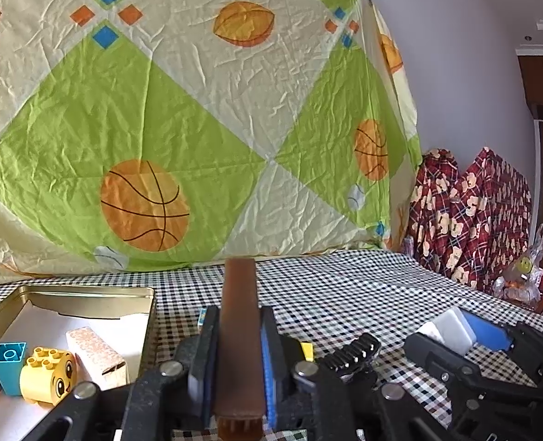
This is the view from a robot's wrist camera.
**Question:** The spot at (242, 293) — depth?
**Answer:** 4.8 inches

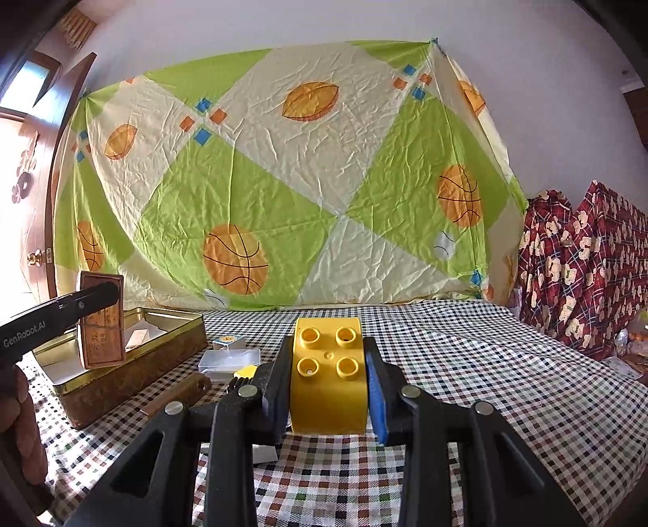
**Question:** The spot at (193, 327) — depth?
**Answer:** 13.5 inches

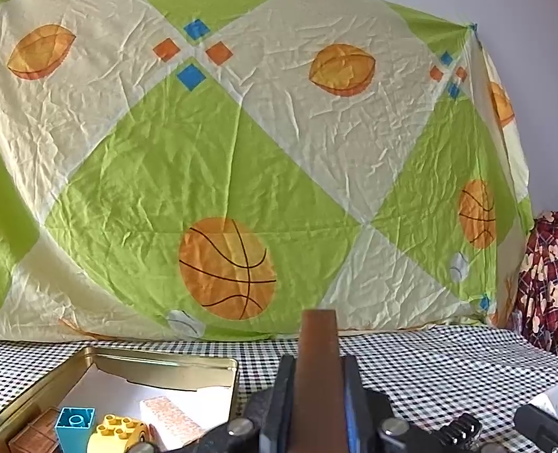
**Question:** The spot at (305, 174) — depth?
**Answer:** 20.8 inches

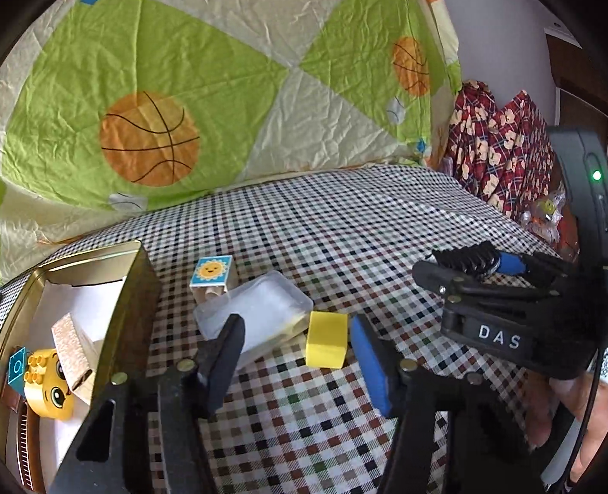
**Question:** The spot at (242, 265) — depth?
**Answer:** 9.4 inches

